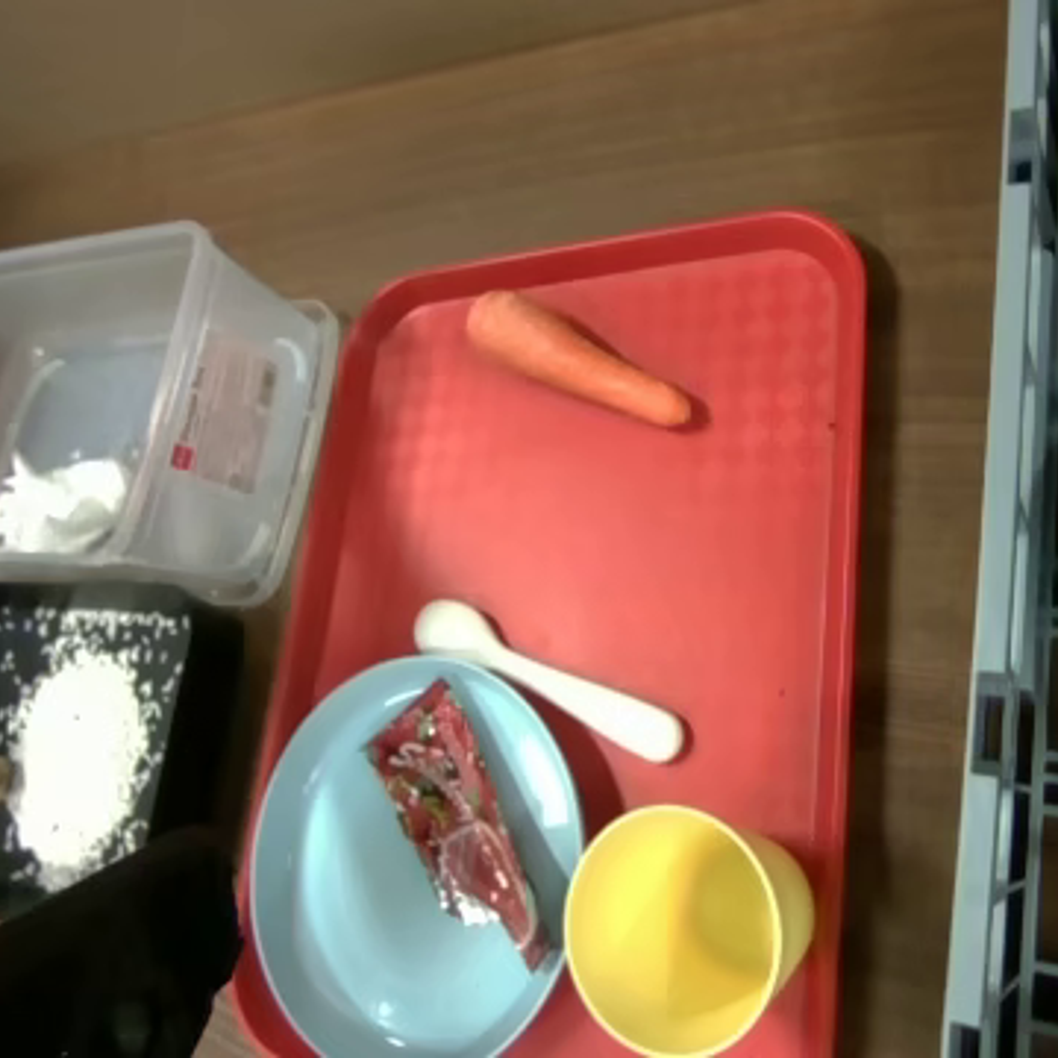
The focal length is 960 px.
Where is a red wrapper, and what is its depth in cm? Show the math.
Pixel: (427, 762)
Edges: (406, 713), (526, 965)
Size in the image = sqrt((526 - 406)^2 + (965 - 713)^2) = 279 px
True size ≈ 12.8 cm
Depth = focal length * true size / size in the image = 960 * 12.8 / 279 = 44.0 cm
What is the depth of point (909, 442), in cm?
40.6
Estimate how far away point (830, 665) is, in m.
0.386
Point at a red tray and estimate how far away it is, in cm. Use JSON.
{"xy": [650, 545], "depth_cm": 44.1}
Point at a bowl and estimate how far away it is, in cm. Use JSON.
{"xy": [404, 983], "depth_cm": 43.0}
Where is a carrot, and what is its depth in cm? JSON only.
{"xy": [521, 333], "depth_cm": 46.5}
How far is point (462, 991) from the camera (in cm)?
41.7
